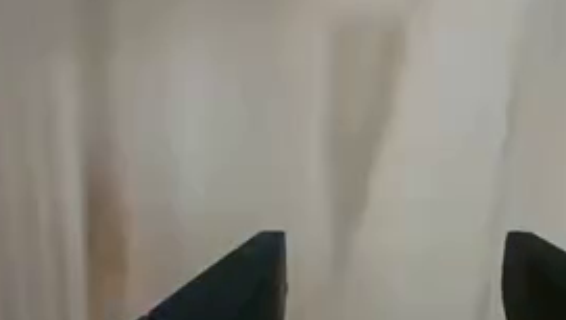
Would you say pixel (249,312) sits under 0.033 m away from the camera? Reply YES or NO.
NO
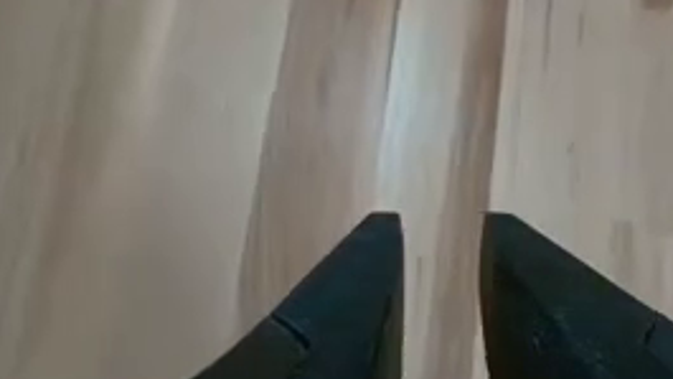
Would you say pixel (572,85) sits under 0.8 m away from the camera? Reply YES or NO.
YES
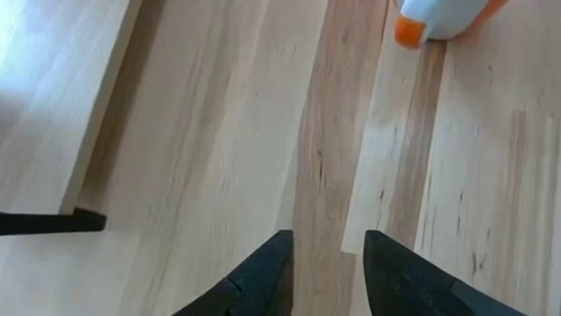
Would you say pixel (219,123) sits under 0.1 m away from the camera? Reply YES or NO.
NO
